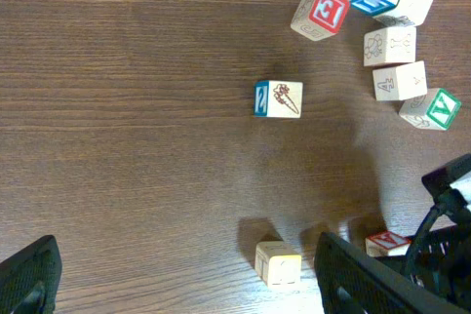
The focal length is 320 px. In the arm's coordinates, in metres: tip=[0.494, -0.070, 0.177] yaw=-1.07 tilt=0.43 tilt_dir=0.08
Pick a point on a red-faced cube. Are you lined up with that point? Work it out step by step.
Red-faced cube: at (385, 244)
Spot straight below the gripper: (151, 163)
Offset right in the picture ≈ 0.227 m
Offset up in the picture ≈ -0.082 m
Picture right, in the arm's axes = (cos(yaw), sin(yaw)) = (cos(-1.07), sin(-1.07)) = (0.480, -0.877)
Picture up, in the arm's axes = (-sin(yaw), cos(yaw)) = (0.877, 0.480)
Move = offset right · picture right + offset up · picture up = 0.227 · (0.480, -0.877) + (-0.082) · (0.877, 0.480) = (0.037, -0.238) m
Goal = tip + move = (0.494, -0.070) + (0.037, -0.238) = (0.531, -0.308) m
Distance to move = √(0.037² + (-0.238)²) = 0.241 m
Lined up (within 0.02 m)? 0.241 ≥ 0.02, so no
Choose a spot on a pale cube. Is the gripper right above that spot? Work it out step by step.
Pale cube: at (400, 83)
Spot straight below the gripper: (151, 163)
Offset right in the picture ≈ 0.220 m
Offset up in the picture ≈ 0.072 m
Picture right, in the arm's axes = (cos(yaw), sin(yaw)) = (cos(-1.07), sin(-1.07)) = (0.480, -0.877)
Picture up, in the arm's axes = (-sin(yaw), cos(yaw)) = (0.877, 0.480)
Move = offset right · picture right + offset up · picture up = 0.220 · (0.480, -0.877) + 0.072 · (0.877, 0.480) = (0.169, -0.158) m
Goal = tip + move = (0.494, -0.070) + (0.169, -0.158) = (0.663, -0.228) m
Distance to move = √(0.169² + (-0.158)²) = 0.231 m
Lined up (within 0.02 m)? 0.231 ≥ 0.02, so no
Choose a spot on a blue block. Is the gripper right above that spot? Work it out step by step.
Blue block: at (370, 3)
Spot straight below the gripper: (151, 163)
Offset right in the picture ≈ 0.193 m
Offset up in the picture ≈ 0.144 m
Picture right, in the arm's axes = (cos(yaw), sin(yaw)) = (cos(-1.07), sin(-1.07)) = (0.480, -0.877)
Picture up, in the arm's axes = (-sin(yaw), cos(yaw)) = (0.877, 0.480)
Move = offset right · picture right + offset up · picture up = 0.193 · (0.480, -0.877) + 0.144 · (0.877, 0.480) = (0.219, -0.100) m
Goal = tip + move = (0.494, -0.070) + (0.219, -0.100) = (0.713, -0.170) m
Distance to move = √(0.219² + (-0.100)²) = 0.241 m
Lined up (within 0.02 m)? 0.241 ≥ 0.02, so no
